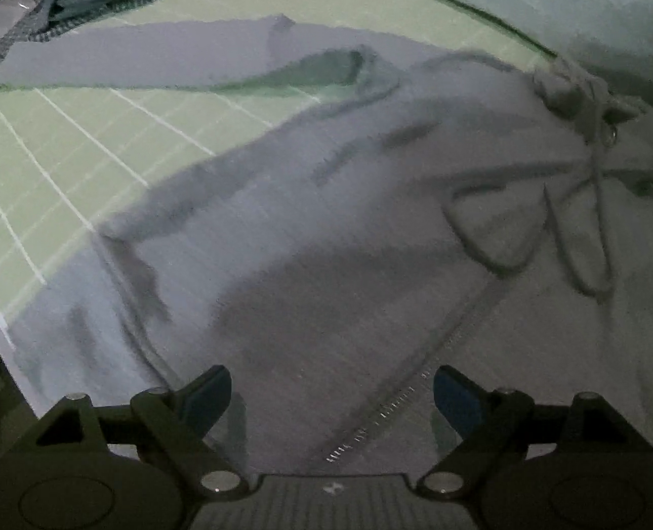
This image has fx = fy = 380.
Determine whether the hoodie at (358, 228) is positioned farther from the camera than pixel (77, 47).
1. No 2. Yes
1
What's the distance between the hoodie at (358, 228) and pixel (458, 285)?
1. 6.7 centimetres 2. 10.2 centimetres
1
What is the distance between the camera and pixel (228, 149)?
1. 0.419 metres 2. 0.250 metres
2
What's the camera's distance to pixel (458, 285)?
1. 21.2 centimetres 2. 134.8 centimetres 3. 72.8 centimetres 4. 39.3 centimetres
1
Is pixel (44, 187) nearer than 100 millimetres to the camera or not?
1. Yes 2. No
2
